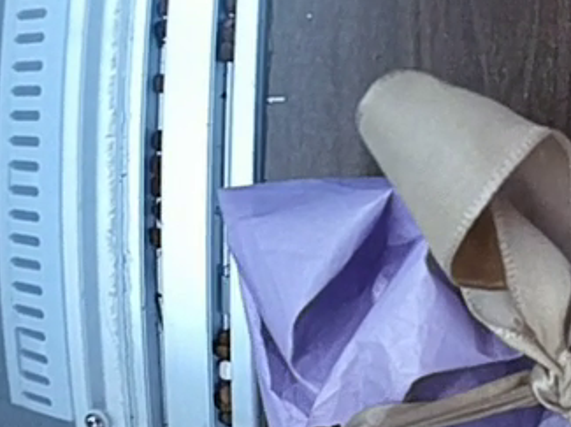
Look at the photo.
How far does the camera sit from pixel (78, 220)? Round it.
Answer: about 0.24 m
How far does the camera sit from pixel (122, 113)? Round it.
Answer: about 0.23 m
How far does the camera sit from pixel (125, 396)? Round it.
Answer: about 0.25 m
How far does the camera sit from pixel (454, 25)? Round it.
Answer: about 0.20 m
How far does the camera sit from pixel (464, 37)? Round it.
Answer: about 0.20 m
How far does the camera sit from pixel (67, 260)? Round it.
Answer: about 0.25 m
